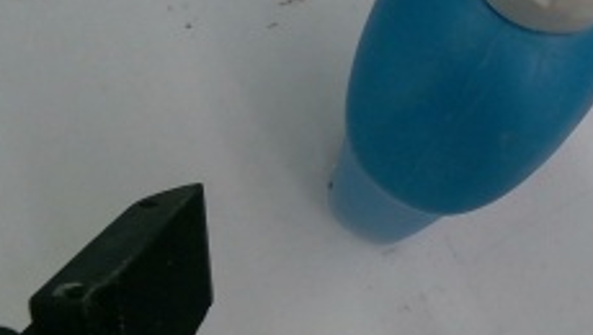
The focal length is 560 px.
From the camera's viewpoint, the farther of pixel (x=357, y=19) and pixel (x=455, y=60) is pixel (x=357, y=19).
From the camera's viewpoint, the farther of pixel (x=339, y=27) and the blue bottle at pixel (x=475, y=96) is pixel (x=339, y=27).
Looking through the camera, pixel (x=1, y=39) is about 29.0 centimetres away.
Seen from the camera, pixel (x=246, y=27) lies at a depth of 28.6 centimetres.
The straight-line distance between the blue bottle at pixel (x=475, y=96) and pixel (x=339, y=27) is 19.0 centimetres.
